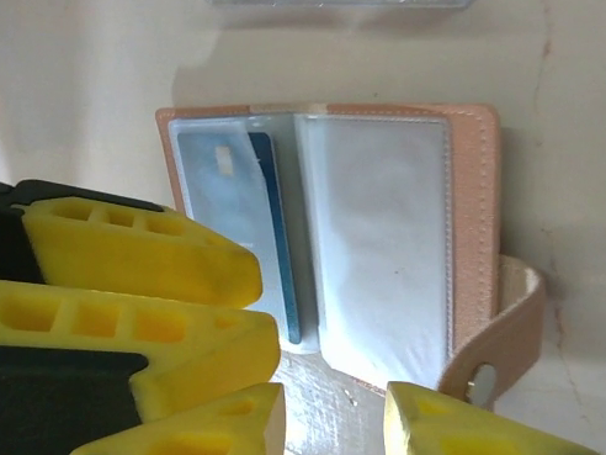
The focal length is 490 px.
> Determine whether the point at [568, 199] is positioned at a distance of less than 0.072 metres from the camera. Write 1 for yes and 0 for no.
0
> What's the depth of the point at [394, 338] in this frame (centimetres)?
16.0 centimetres
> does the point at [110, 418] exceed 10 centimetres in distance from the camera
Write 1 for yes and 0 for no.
0
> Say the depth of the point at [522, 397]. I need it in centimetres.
14.9 centimetres
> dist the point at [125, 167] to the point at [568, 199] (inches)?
8.7 inches
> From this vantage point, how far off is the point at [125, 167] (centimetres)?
26.6 centimetres
